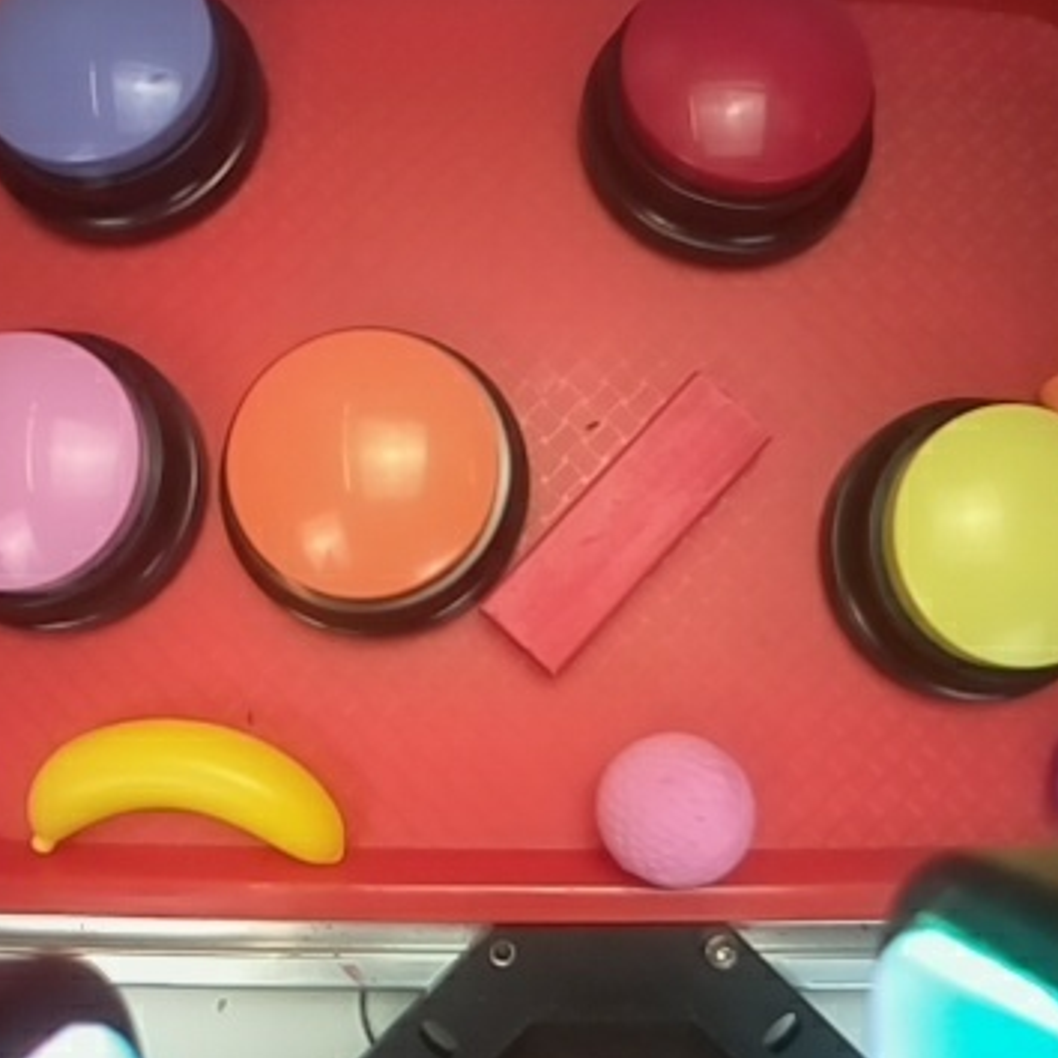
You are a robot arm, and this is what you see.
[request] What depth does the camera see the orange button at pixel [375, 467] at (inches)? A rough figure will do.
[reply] About 10 inches
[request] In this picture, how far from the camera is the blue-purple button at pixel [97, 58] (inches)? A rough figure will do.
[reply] About 10 inches
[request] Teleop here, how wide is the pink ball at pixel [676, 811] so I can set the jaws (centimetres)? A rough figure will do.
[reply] About 4 centimetres
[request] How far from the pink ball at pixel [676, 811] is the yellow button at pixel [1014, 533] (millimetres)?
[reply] About 116 millimetres
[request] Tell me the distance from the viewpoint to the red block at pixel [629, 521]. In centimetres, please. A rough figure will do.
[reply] About 28 centimetres
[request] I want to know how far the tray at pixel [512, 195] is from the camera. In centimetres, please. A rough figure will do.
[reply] About 30 centimetres
